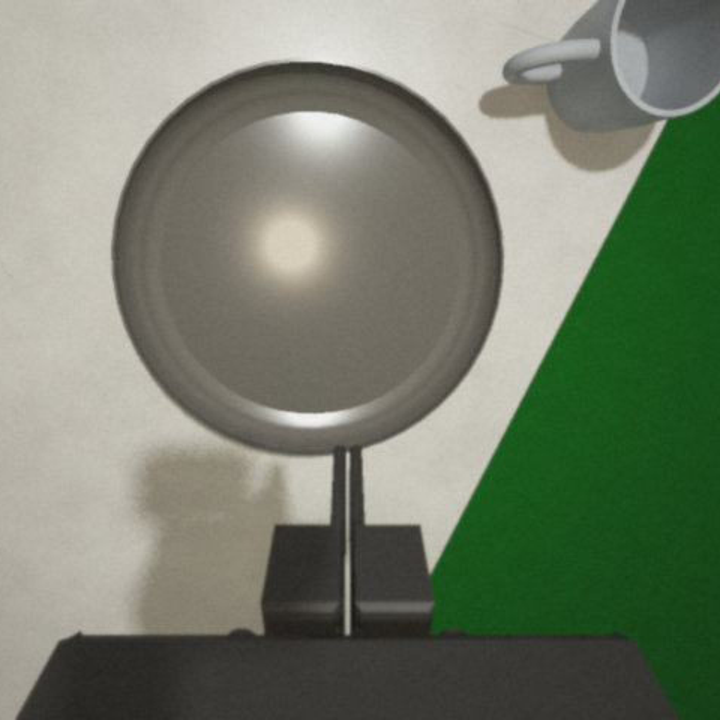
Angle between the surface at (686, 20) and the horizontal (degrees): 87
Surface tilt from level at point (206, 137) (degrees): 26
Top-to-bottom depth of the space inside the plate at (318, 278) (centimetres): 2.2
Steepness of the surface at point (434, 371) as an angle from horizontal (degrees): 30
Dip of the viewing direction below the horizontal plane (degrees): 72
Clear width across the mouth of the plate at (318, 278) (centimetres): 22.8
